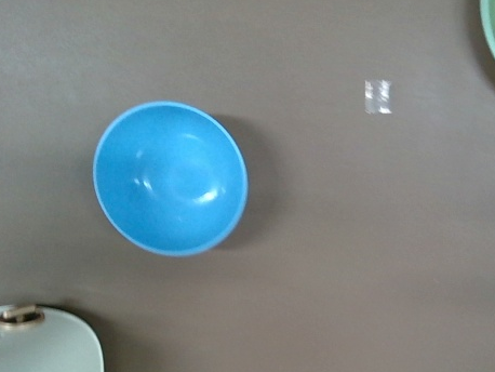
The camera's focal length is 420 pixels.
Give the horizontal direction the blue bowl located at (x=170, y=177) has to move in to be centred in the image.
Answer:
right
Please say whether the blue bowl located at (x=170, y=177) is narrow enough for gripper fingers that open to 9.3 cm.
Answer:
No
